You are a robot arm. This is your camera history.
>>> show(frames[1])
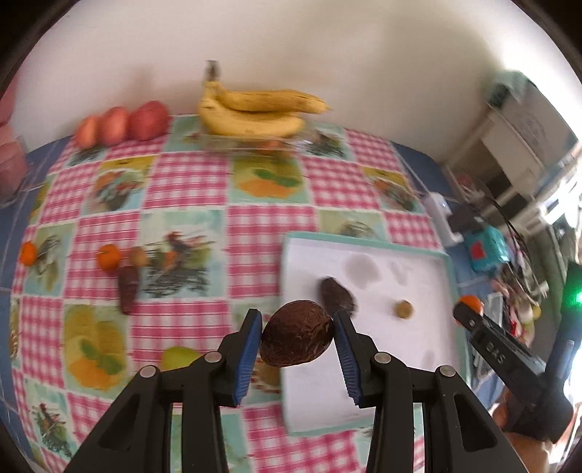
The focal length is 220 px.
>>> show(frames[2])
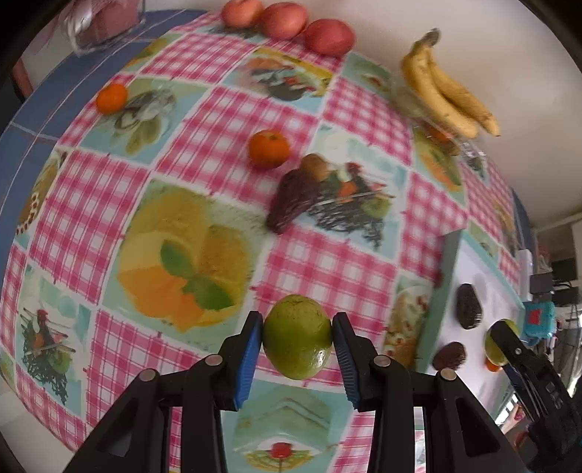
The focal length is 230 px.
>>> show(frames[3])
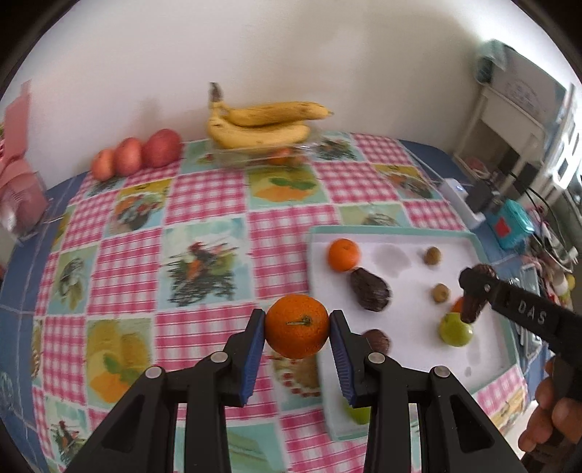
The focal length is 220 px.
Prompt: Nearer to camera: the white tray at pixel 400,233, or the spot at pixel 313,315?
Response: the spot at pixel 313,315

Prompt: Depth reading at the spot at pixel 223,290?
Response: 24.2 centimeters

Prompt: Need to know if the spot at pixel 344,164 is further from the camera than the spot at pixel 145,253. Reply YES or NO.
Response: YES

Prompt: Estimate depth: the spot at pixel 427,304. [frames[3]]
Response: 24.8 centimeters

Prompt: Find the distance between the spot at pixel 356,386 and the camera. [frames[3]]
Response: 6.7 centimeters

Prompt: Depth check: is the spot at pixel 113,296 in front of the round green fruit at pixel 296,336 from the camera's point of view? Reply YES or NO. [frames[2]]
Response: NO

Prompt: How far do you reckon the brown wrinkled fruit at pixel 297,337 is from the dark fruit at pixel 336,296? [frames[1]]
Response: 14.3 centimeters

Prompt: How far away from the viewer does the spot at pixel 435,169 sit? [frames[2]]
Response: 26.1 centimeters

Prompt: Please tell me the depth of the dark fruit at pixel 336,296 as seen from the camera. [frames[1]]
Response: 24.5 centimeters

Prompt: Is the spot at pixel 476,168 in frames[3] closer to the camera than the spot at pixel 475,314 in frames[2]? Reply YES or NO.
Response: NO

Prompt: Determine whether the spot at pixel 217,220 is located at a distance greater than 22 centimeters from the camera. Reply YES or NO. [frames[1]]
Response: YES

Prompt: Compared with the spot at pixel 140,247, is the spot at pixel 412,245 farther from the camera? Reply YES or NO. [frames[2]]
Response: YES

